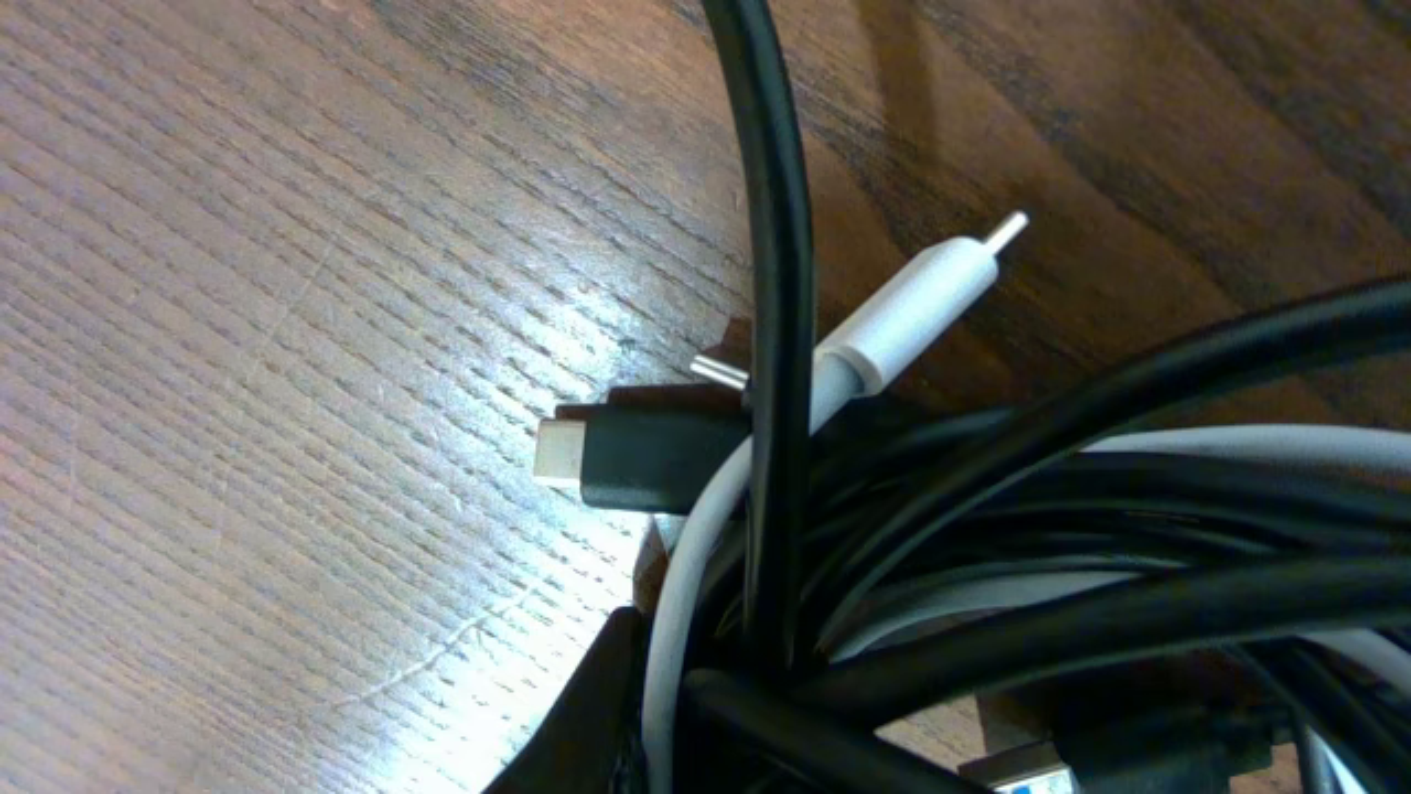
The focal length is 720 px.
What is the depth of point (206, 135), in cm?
8.5
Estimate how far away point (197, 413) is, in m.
0.099
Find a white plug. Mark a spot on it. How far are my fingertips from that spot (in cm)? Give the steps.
Where the fingertips would meet: pixel (704, 652), depth ≈ 9.5 cm
White plug: pixel (894, 327), depth ≈ 7.1 cm
Forward = object depth - fingertip depth = 7.1 - 9.5 = -2.4 cm
Right of the fingertips ≈ 1.9 cm
Down from the fingertips ≈ -4.1 cm
Distance = √(forward² + right² + down²) = √((-2.4)² + 1.9² + (-4.1)²) = 5.1 cm
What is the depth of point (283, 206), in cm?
8.6
